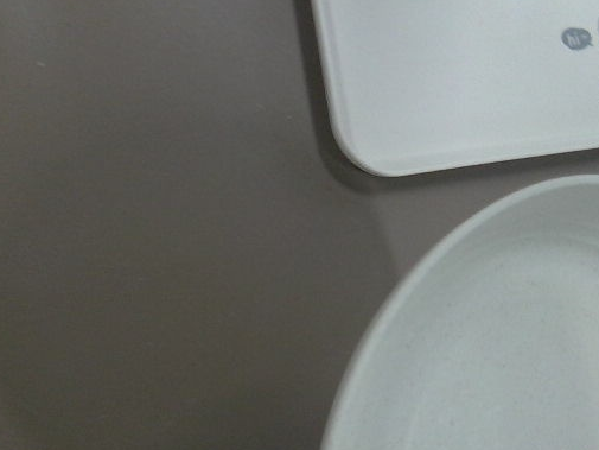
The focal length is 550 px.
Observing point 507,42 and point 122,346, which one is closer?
point 122,346

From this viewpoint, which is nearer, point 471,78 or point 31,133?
point 31,133

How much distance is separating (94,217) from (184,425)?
0.355ft

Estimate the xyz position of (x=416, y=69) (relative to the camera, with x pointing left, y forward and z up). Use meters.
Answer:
(-0.070, 0.337, 0.093)

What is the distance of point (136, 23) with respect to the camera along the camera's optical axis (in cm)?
27.6

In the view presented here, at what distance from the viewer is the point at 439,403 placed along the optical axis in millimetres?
189

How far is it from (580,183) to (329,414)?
0.17 m

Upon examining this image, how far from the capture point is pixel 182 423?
0.856ft

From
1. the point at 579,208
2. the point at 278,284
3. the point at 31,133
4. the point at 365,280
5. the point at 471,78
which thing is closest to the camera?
the point at 579,208

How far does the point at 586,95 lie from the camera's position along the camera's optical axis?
388mm

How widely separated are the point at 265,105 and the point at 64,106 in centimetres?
10.1

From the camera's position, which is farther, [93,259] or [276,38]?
[276,38]

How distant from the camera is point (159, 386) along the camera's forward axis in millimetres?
259

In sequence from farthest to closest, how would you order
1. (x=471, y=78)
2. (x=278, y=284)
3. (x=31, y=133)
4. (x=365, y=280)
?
1. (x=471, y=78)
2. (x=365, y=280)
3. (x=278, y=284)
4. (x=31, y=133)

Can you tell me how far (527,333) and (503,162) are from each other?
0.581 ft

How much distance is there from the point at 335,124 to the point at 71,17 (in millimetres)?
143

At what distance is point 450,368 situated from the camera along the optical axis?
192 mm

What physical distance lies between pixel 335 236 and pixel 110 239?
4.65 inches

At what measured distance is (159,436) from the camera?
25.6cm

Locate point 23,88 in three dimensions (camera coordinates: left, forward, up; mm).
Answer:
(128, 251, 63)

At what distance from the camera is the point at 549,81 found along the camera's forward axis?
37.7cm

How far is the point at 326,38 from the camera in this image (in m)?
0.31

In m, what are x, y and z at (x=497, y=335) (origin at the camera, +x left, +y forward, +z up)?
(-0.070, 0.199, -0.039)
